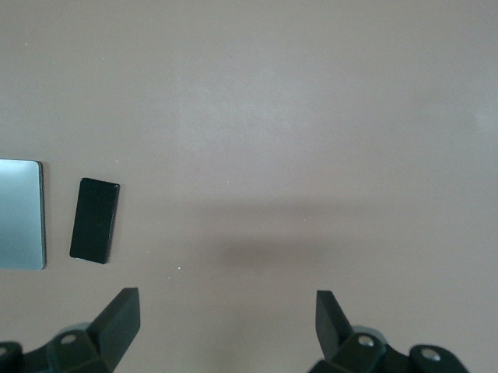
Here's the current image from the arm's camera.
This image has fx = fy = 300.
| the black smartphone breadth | 7cm. |
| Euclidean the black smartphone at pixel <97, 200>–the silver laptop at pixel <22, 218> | 16cm. |
